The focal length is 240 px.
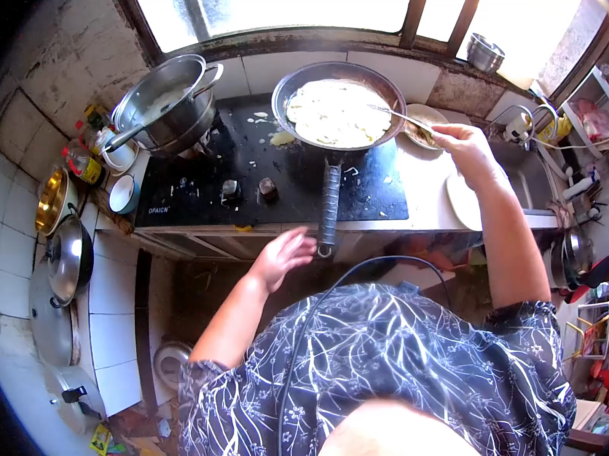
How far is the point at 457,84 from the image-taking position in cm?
59.8

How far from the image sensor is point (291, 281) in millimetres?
1076

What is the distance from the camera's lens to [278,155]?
0.569 meters

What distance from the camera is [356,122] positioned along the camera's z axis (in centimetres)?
48.0

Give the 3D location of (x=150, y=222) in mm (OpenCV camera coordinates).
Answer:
(-433, -15, 556)

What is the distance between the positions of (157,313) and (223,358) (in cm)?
102.9

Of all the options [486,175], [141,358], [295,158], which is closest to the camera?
[486,175]

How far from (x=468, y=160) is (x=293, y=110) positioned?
1.303ft

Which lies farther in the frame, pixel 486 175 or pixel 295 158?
pixel 295 158

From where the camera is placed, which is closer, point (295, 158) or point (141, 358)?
point (295, 158)

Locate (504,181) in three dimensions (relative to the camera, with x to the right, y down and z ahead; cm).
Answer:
(24.9, -5.9, 21.0)

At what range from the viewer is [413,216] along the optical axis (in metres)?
0.611

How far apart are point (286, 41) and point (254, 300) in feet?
2.317

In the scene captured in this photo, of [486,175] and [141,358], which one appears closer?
[486,175]

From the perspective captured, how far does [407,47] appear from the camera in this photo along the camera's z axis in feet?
1.713

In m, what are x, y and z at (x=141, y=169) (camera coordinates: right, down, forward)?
(-0.525, -0.183, 0.602)

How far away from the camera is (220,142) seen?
1.935 ft

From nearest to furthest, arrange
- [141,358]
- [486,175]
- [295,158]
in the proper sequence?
[486,175] → [295,158] → [141,358]

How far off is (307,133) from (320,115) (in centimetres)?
5.9

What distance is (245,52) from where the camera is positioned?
57.2 cm

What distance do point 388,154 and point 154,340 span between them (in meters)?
1.384

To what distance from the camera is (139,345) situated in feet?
2.990

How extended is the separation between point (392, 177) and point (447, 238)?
16.77 inches
